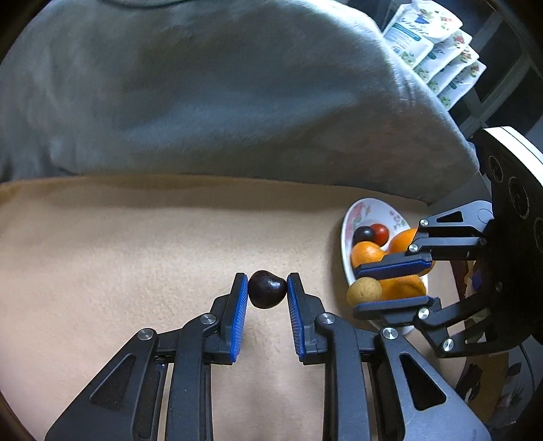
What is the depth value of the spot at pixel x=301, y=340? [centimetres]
7.2 centimetres

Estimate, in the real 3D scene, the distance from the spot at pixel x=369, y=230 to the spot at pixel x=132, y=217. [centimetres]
24.4 centimetres

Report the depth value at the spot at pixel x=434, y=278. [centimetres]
29.5 centimetres

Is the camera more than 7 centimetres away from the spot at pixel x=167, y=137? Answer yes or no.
yes

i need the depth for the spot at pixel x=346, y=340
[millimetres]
64 millimetres

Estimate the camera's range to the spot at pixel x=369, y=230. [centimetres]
22.1 centimetres

